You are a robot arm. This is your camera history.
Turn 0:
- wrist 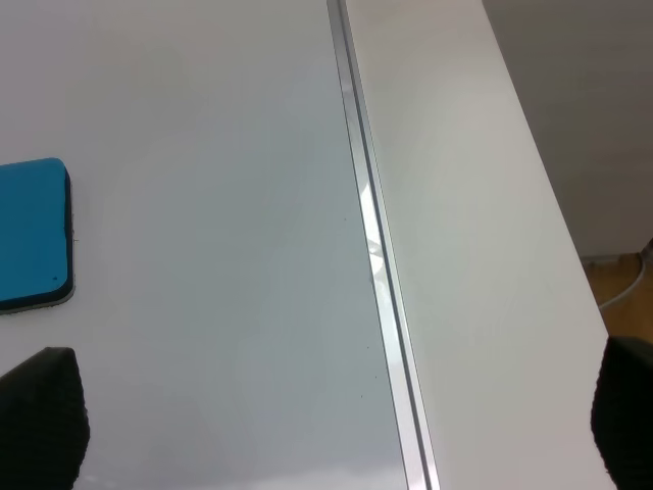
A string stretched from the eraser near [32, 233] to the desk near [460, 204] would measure 294 millimeters.
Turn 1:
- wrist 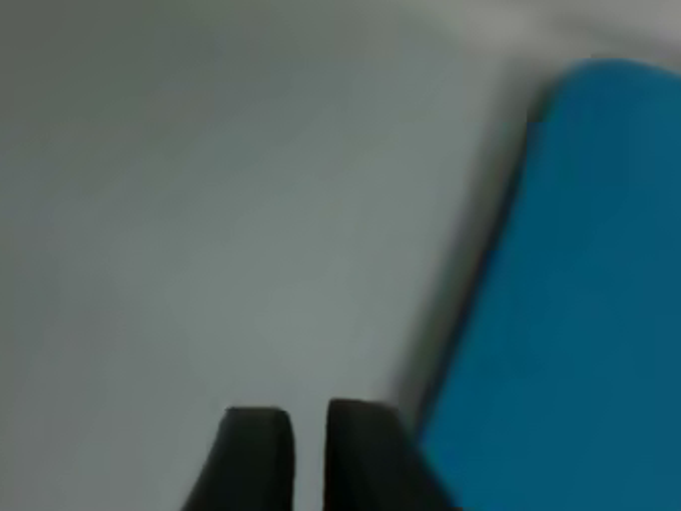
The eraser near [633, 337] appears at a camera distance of 224 millimeters.
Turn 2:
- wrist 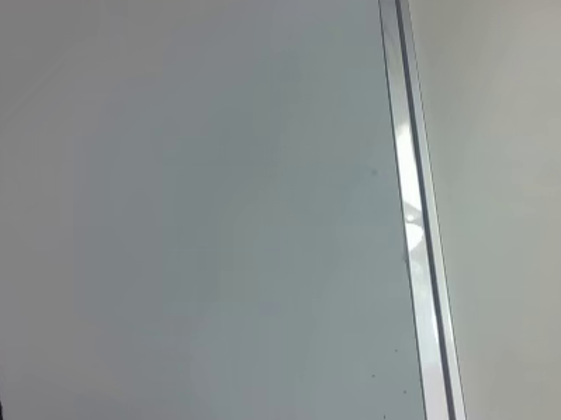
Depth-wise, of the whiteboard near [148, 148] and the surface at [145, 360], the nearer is the surface at [145, 360].
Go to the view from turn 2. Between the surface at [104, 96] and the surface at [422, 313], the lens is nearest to the surface at [422, 313].
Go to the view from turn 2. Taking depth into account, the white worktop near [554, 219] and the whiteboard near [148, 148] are 208 millimeters apart.
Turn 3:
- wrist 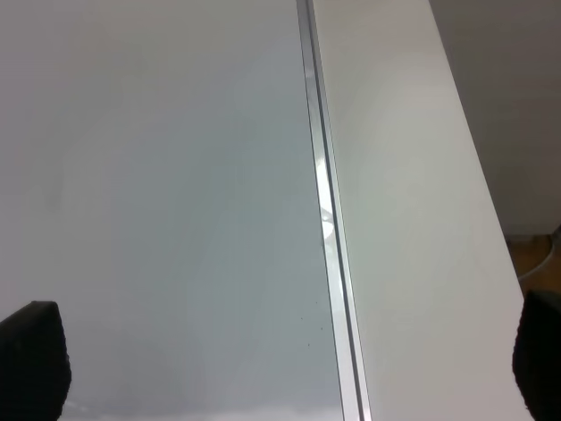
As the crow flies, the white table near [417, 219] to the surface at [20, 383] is 358 millimeters.
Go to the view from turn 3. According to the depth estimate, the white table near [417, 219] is 423 millimeters from the camera.
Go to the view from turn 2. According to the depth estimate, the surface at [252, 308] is 381 millimeters from the camera.
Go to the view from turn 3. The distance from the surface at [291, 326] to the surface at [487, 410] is 130 millimeters.
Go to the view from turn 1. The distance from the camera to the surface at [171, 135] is 231 millimeters.
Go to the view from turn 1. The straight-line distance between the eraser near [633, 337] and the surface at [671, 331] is 7 millimeters.
